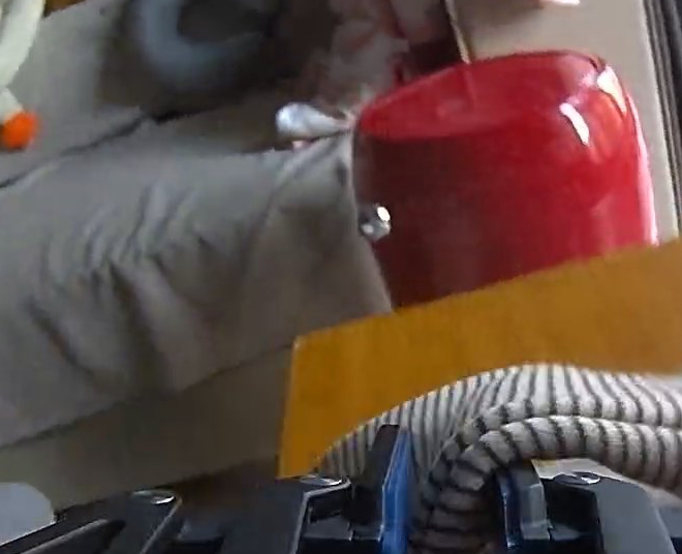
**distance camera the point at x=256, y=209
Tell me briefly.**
The point at x=256, y=209 appears at a camera distance of 917 mm.

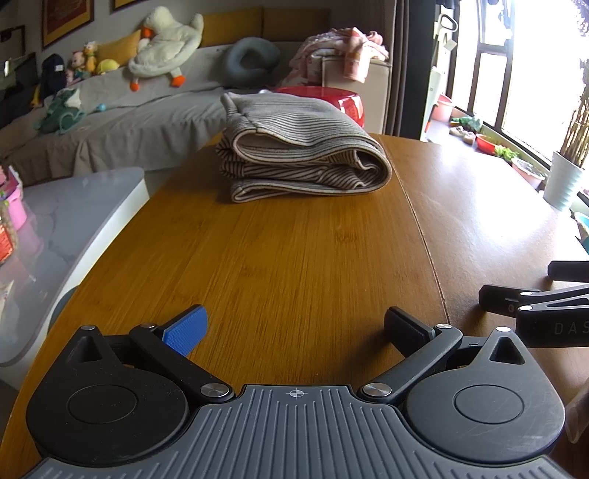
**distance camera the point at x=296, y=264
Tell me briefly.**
The point at x=296, y=264 appears at a camera distance of 191 mm.

